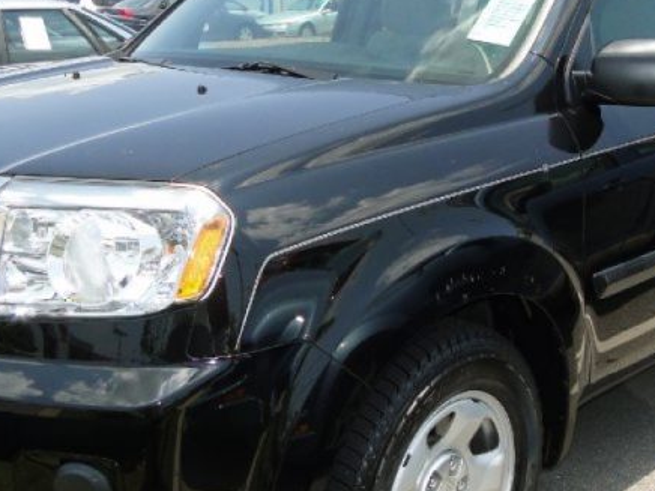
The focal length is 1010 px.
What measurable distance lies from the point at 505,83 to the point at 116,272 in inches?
48.1

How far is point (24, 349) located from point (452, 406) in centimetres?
102

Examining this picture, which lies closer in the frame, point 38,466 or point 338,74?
point 38,466

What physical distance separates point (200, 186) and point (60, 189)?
0.29 metres

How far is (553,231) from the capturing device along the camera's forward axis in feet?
8.79

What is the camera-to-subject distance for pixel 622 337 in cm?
306

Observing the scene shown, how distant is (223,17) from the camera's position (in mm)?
3541

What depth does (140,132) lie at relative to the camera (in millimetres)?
2353

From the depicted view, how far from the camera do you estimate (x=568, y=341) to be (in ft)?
9.05

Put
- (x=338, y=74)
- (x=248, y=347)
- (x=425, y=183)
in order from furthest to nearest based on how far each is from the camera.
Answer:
1. (x=338, y=74)
2. (x=425, y=183)
3. (x=248, y=347)

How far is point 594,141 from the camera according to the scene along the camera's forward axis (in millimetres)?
2835

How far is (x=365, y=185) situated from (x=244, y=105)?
18.3 inches

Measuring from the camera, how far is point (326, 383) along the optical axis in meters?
2.10

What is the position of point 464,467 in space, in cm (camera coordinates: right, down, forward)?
(35, 57, 258)

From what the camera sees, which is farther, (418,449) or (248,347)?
(418,449)

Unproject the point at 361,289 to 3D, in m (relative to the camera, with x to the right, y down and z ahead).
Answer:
(0.07, 0.09, 2.18)

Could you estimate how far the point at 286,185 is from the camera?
7.15ft

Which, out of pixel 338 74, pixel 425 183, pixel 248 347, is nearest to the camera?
pixel 248 347

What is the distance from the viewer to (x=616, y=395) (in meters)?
4.18

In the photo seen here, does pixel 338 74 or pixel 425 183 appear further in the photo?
pixel 338 74

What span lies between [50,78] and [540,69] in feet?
4.87

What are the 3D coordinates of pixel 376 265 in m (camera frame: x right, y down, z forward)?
(0.11, 0.04, 2.22)

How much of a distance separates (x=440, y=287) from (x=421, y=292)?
0.07 meters
